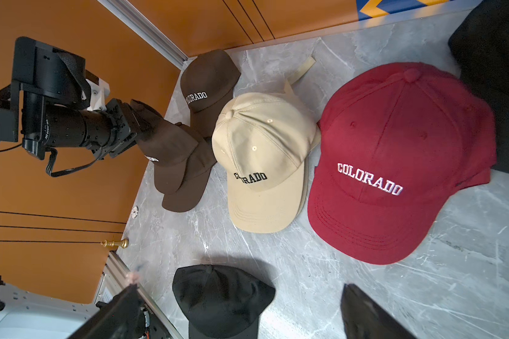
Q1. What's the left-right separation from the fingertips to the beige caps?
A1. The lateral offset of the beige caps from the gripper fingertips is 3.9 cm to the right.

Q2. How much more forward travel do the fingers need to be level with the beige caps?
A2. Counting only the direction the gripper points, the beige caps is ahead of the jaw tips by 27.6 cm.

